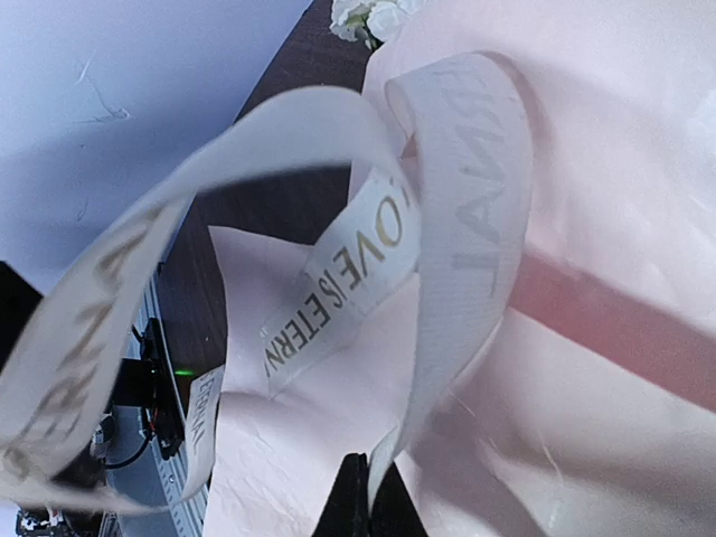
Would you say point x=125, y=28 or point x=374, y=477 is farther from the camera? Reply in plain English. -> Point x=125, y=28, by depth.
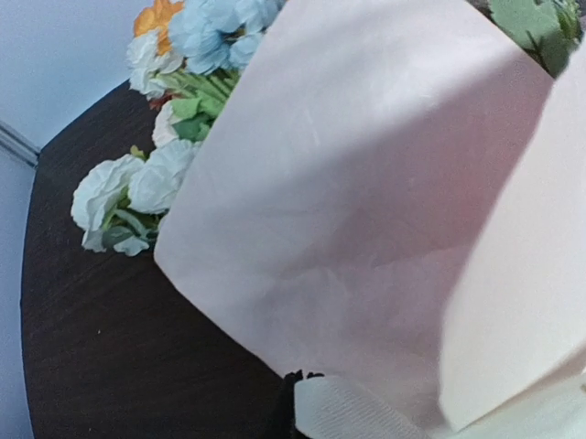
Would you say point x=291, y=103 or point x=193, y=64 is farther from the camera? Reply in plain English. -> Point x=193, y=64, by depth.
